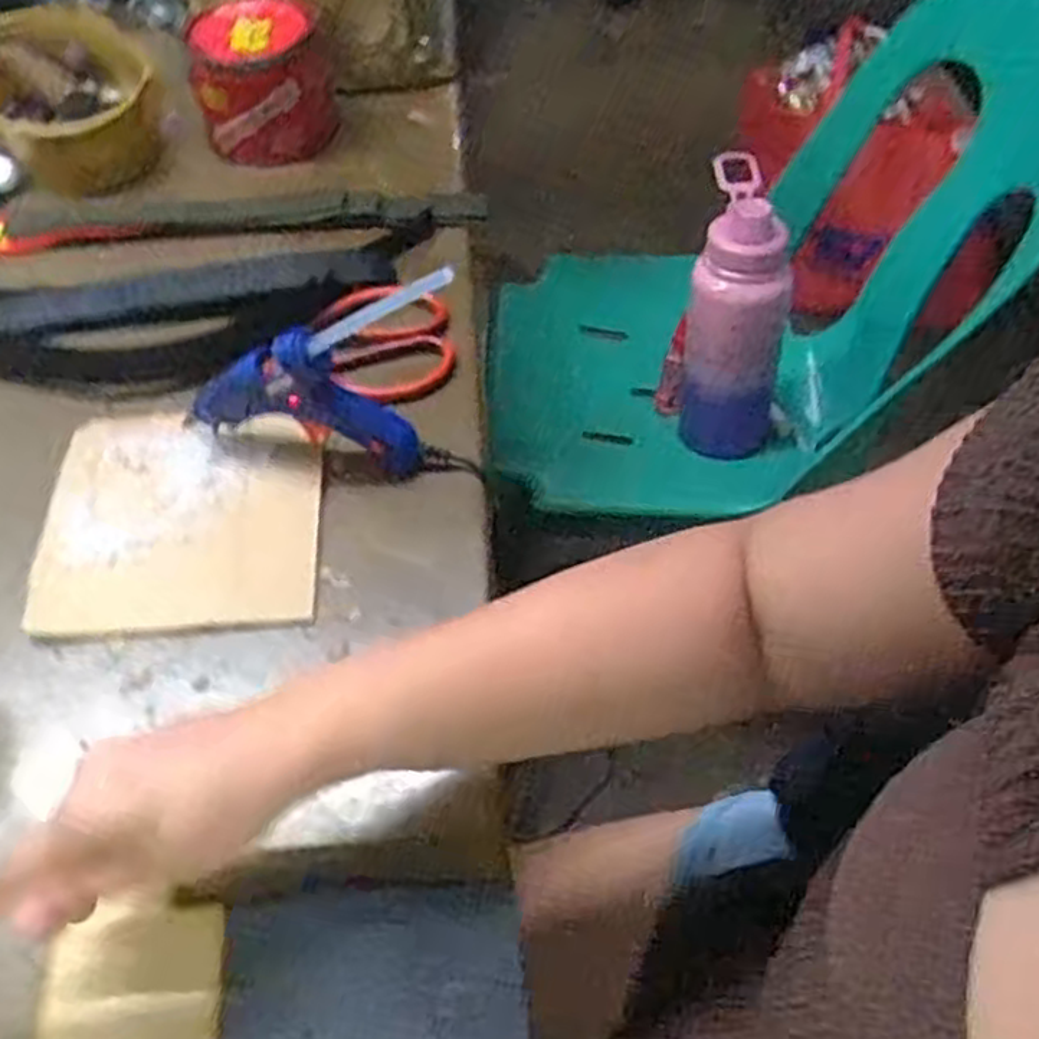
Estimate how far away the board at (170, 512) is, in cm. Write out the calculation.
Edges: (43, 526), (320, 526)
Real size ≈ 16.3 cm
Size in the image = 320 - 43 = 277 px
Focal length ≈ 990 px
Distance = focal length · real size / size in the image = 990 · 16.3 / 277 = 58.3 cm
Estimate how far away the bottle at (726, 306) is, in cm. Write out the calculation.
Edges: (756, 161), (710, 458)
Real size ≈ 28.3 cm
Size in the image = √((756 - 710)² + (458 - 161)²) = 301 px
Distance = focal length · real size / size in the image = 990 · 28.3 / 301 = 93.1 cm
